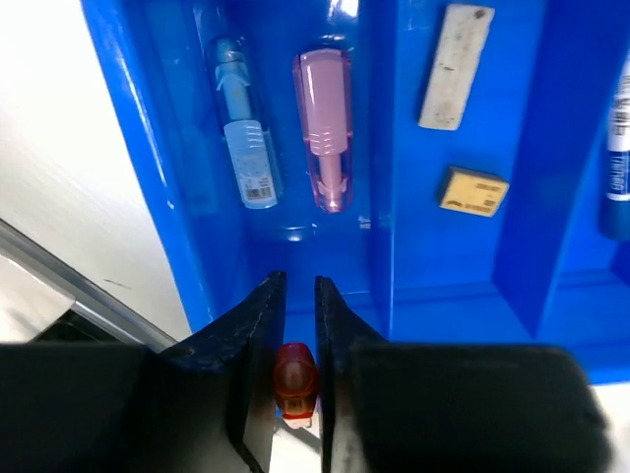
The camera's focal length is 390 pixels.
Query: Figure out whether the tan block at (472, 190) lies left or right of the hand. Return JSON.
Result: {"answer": "right"}
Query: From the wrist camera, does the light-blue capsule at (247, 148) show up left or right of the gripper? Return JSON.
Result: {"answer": "left"}
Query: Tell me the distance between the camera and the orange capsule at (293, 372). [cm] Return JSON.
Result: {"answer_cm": 10.6}
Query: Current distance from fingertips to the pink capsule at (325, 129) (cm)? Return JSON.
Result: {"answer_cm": 7.9}
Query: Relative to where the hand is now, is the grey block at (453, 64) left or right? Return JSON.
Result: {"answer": "right"}
